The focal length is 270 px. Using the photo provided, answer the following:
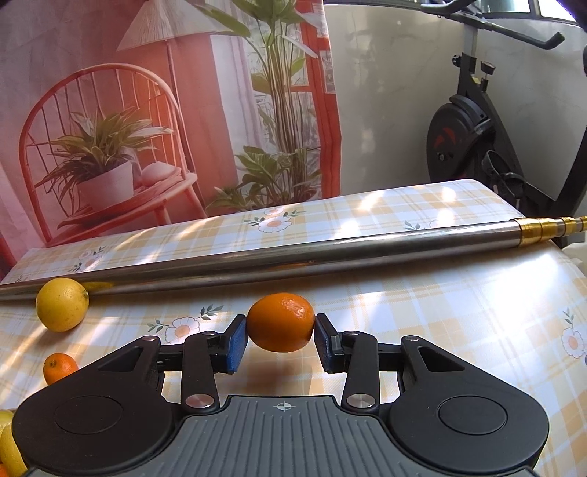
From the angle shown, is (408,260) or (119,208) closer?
(408,260)

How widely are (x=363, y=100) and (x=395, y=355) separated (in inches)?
49.41

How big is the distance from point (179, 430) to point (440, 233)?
235 mm

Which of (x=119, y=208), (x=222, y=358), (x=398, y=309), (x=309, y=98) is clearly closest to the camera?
(x=222, y=358)

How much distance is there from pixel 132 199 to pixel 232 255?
18.72 inches

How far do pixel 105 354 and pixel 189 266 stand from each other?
0.112m

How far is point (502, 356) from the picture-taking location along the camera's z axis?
13.3 cm

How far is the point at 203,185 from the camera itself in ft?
2.215

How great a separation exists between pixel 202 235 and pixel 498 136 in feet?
2.965

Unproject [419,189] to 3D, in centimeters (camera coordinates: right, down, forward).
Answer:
(19.3, -9.3, 34.0)

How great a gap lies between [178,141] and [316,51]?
1.600ft

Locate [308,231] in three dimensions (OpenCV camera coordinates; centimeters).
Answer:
(2.9, -2.7, 29.2)

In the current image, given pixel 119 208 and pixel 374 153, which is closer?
pixel 119 208

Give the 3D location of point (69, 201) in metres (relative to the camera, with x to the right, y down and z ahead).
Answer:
(-0.485, -0.125, 0.480)

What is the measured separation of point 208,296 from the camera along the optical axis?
0.232 meters

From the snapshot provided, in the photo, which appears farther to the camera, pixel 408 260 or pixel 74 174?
pixel 74 174

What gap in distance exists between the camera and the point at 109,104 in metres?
0.435

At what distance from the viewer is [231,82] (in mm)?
573

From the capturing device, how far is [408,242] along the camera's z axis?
0.211 metres

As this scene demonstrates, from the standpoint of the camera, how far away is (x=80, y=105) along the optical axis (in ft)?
1.293

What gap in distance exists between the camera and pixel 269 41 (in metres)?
0.558

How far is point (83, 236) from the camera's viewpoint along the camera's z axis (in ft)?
1.752

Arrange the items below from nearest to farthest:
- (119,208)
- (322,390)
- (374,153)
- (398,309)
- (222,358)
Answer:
(222,358) → (322,390) → (398,309) → (119,208) → (374,153)
